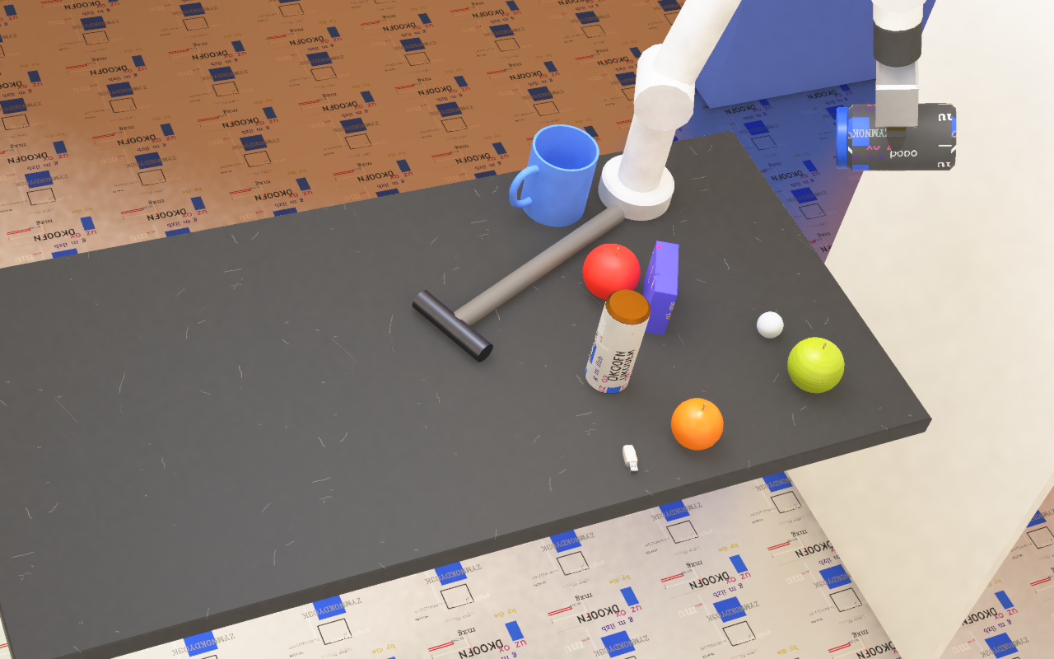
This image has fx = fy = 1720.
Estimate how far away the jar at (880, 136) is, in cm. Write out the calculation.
Physical size ≈ 14.4 cm
Edge pixels: (835, 137), (956, 136)
Size in the image = √((956 - 835)² + (137 - 136)²) = 121 px
Depth = focal length × physical size / size in the image = 1720 × 14.4 / 121 = 204.7 cm
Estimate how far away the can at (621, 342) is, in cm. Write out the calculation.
Physical size ≈ 5.0 cm
Edge pixels: (596, 334), (638, 348)
Size in the image = √((638 - 596)² + (348 - 334)²) = 44 px
Depth = focal length × physical size / size in the image = 1720 × 5.0 / 44 = 195.5 cm
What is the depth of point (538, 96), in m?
3.567
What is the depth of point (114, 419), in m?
1.894
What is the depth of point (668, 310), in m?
2.075
